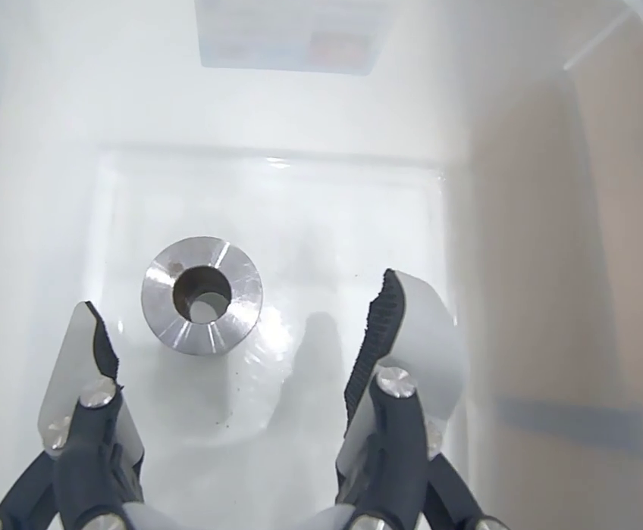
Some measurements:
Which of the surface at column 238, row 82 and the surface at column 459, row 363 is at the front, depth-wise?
The surface at column 459, row 363.
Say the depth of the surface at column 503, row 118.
6.2 in.
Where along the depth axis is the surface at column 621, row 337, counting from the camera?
4.3 in.
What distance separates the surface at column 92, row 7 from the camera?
3.9 in.
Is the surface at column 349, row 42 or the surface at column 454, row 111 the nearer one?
The surface at column 349, row 42.
